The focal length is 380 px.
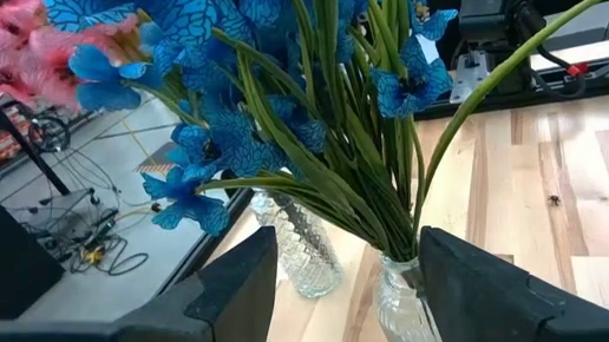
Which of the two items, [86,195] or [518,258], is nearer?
[518,258]

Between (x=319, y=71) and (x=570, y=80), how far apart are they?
0.515 meters

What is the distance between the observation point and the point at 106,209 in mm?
3037

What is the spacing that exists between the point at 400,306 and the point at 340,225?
7.0cm

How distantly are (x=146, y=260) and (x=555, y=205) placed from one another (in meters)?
2.281

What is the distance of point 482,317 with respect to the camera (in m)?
0.072

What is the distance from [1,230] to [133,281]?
0.806 metres

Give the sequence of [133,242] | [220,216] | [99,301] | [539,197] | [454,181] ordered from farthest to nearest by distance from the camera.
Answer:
1. [133,242]
2. [99,301]
3. [454,181]
4. [539,197]
5. [220,216]

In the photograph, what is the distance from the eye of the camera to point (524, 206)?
1.243ft

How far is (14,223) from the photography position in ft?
7.271

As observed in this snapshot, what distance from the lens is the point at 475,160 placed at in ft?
1.540

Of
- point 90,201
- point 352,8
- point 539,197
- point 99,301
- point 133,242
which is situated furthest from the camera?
point 90,201

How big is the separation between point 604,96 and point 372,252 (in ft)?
1.230

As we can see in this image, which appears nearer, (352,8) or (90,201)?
(352,8)

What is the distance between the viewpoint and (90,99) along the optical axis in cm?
14.6

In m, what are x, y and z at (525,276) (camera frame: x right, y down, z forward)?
(0.043, 0.021, 0.073)

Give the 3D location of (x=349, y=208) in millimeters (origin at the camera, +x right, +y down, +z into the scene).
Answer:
(21, 17, 178)

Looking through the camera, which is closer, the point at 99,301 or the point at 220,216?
the point at 220,216

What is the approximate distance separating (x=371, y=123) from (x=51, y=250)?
10.506 ft

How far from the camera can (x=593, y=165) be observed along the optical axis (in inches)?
15.39

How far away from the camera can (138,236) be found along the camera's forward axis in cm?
252.4

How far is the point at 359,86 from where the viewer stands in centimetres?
15.0

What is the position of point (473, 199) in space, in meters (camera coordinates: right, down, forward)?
(0.187, 0.032, 0.415)
